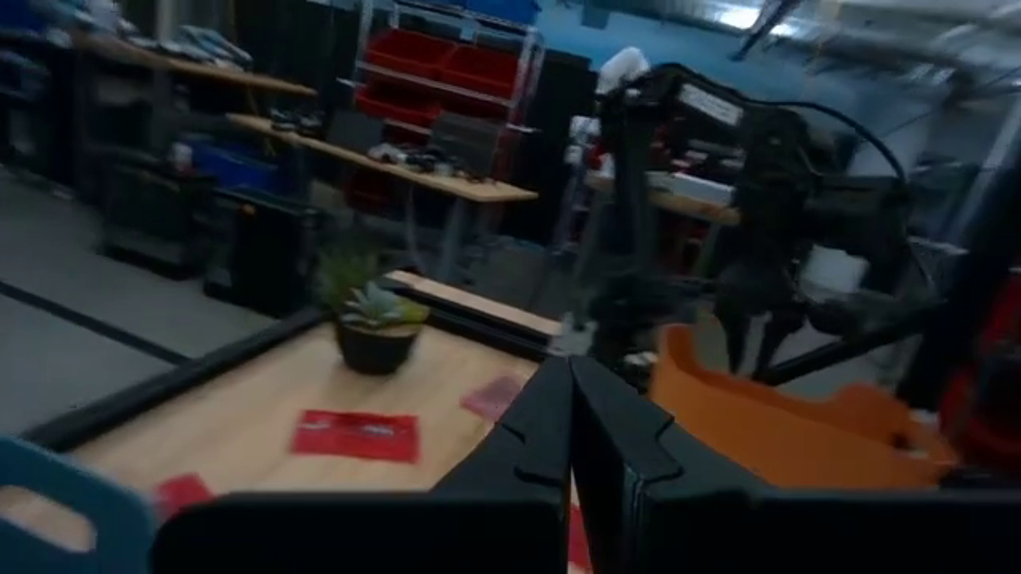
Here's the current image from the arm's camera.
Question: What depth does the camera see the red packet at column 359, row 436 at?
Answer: 47.3 cm

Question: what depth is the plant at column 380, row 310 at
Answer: 54.8 cm

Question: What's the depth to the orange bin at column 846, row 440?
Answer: 46.3 cm

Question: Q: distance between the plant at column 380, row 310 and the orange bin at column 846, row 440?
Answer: 46.6 cm

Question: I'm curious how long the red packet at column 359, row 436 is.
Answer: 11.0 cm

